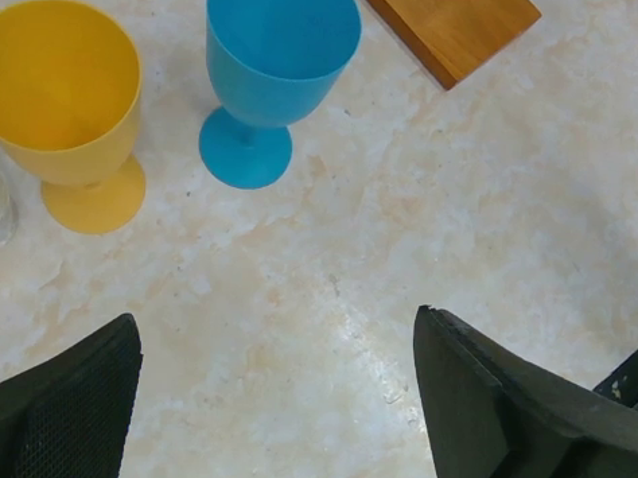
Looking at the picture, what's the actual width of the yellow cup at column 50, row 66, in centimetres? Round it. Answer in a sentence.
The yellow cup at column 50, row 66 has a width of 8 cm.

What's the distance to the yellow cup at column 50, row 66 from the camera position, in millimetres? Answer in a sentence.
Seen from the camera, the yellow cup at column 50, row 66 lies at a depth of 323 mm.

